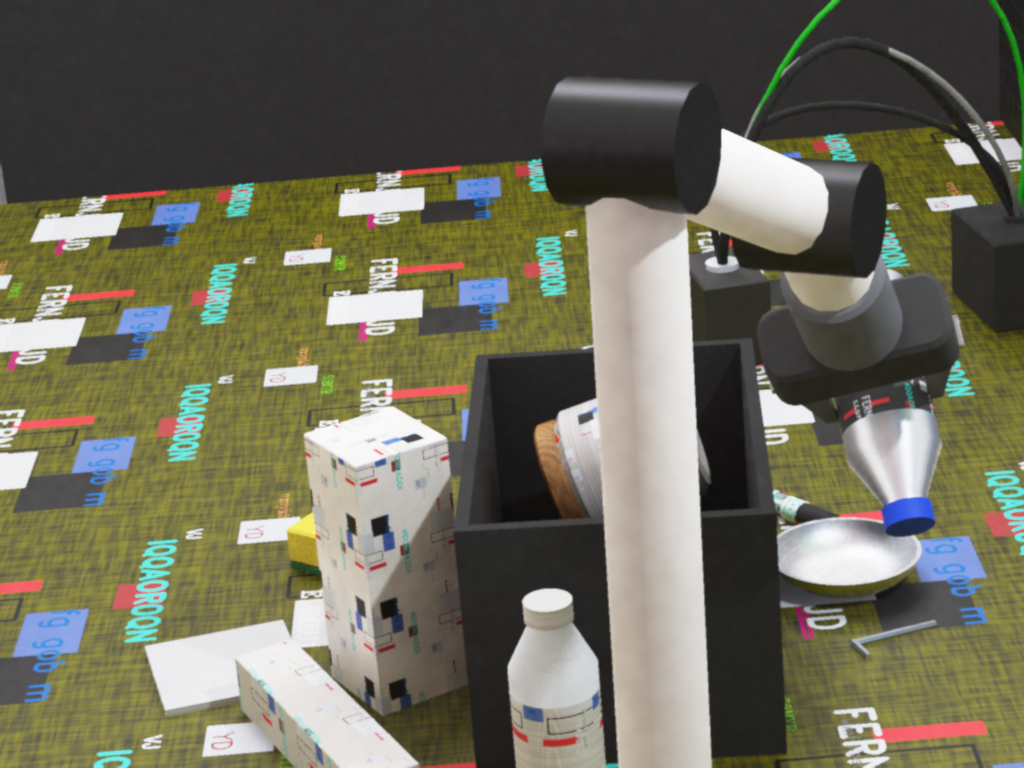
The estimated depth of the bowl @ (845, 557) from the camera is 193 centimetres.
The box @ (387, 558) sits 173 centimetres from the camera.
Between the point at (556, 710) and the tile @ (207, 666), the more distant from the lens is the tile @ (207, 666).
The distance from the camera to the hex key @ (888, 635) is 181 centimetres.
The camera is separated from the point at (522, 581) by 164 centimetres.
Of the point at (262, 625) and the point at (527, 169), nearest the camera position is the point at (262, 625).
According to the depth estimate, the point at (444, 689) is 179 centimetres from the camera.
